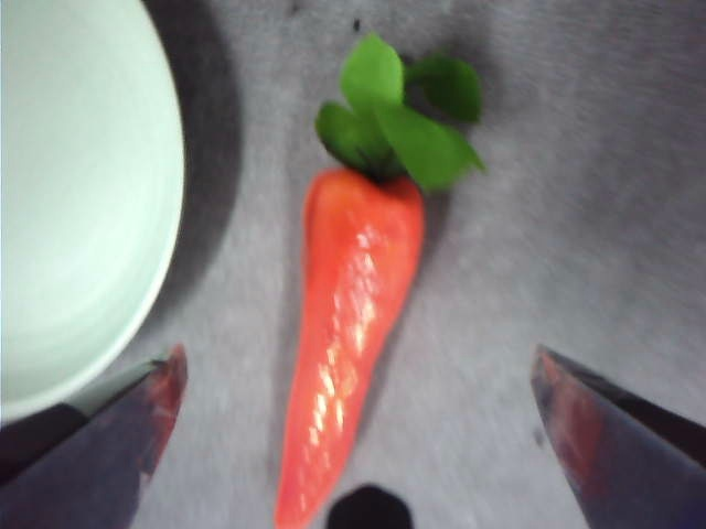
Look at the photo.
Query: to point at the carrot at x=353, y=297 how must the gripper move in left right and up down
Use a full sentence.
Result: The horizontal and vertical correction to target the carrot at x=353, y=297 is 0.3 cm left and 0.3 cm up.
Query: Right or left: which way to slide the gripper toward the green plate at x=77, y=198? Use a full sentence.
Result: Horizontally, the green plate at x=77, y=198 is offset from the gripper to the left.
Query: Determine if the end effector, advanced 7 cm along its pointing direction, would still be short of the carrot at x=353, y=297. Reply YES or NO.
Result: NO.
